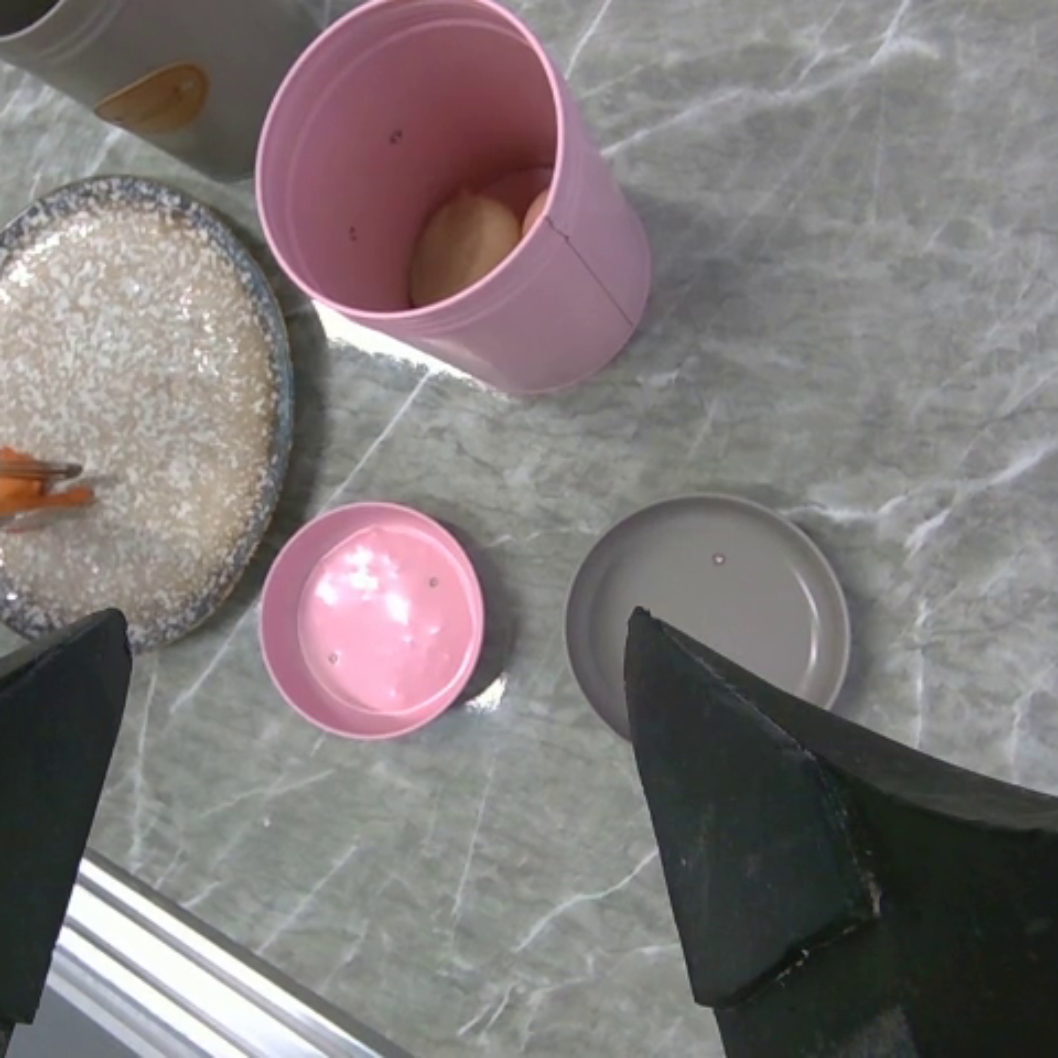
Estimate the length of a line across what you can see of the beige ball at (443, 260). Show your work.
Real size ≈ 5.5 cm
Edges: (411, 293), (501, 203)
Apparent size = √((501 − 411)² + (293 − 203)²) = 127 px
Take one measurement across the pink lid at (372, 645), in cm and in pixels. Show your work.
Real size ≈ 11.2 cm
Edges: (372, 503), (372, 737)
Apparent size = 737 − 503 = 234 px
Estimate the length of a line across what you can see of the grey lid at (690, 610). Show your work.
Real size ≈ 11.0 cm
Edges: (567, 628), (839, 589)
Apparent size = √((839 − 567)² + (628 − 589)²) = 275 px
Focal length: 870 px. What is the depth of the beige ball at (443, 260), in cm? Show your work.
Depth = focal length × real size / apparent size = 870 × 5.5 / 127 = 37.7 cm
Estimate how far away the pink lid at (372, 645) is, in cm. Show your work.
Depth = focal length × real size / apparent size = 870 × 11.2 / 234 = 41.6 cm
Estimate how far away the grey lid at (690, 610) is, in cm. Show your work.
Depth = focal length × real size / apparent size = 870 × 11.0 / 275 = 34.8 cm
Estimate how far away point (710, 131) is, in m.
0.378
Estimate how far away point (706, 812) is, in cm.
10.7
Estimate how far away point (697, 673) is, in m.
0.112
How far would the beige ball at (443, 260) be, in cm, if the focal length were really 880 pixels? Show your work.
Depth = focal length × real size / apparent size = 880 × 5.5 / 127 = 38.1 cm
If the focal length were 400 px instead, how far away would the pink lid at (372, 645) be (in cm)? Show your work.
Depth = focal length × real size / apparent size = 400 × 11.2 / 234 = 19.1 cm
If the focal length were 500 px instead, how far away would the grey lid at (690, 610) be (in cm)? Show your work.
Depth = focal length × real size / apparent size = 500 × 11.0 / 275 = 20.0 cm
